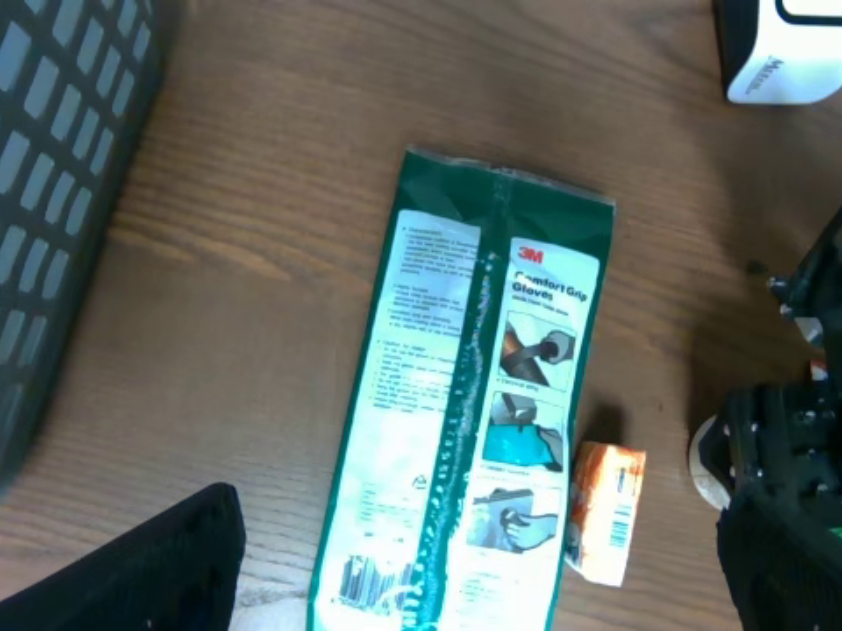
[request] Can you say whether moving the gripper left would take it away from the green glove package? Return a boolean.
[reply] false
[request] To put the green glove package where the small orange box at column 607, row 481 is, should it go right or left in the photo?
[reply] right
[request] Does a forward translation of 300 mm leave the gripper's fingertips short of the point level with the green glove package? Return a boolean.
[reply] false
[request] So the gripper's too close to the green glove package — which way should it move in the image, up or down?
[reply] up
